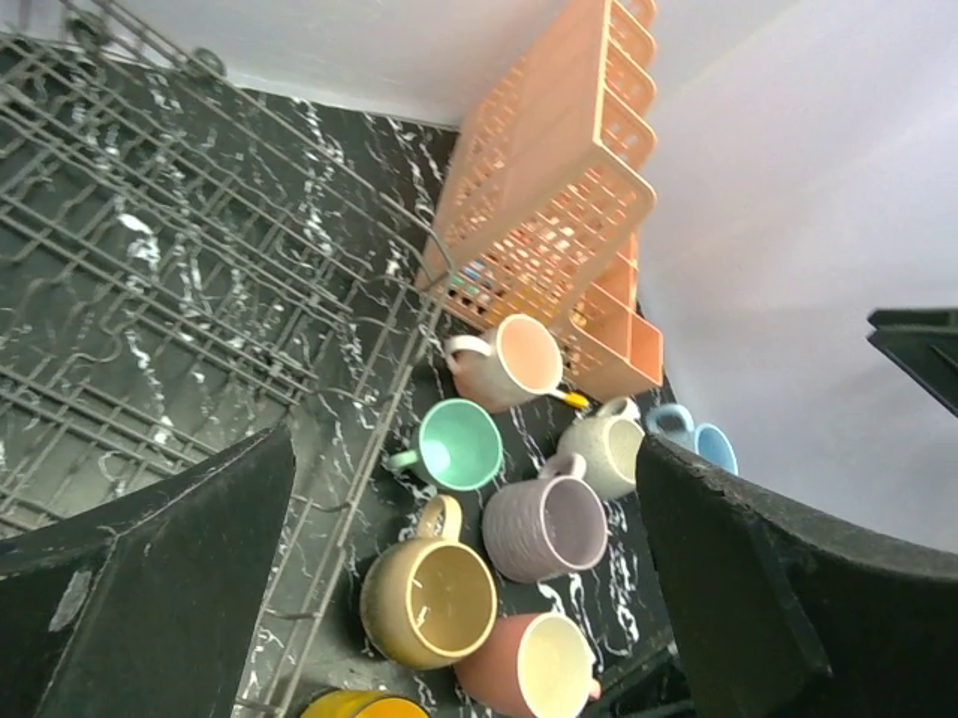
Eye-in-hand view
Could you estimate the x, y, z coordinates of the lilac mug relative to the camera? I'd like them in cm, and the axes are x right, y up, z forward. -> (5.8, -17.0, 54.7)
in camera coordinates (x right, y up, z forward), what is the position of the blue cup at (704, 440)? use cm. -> (30.9, -10.1, 76.6)
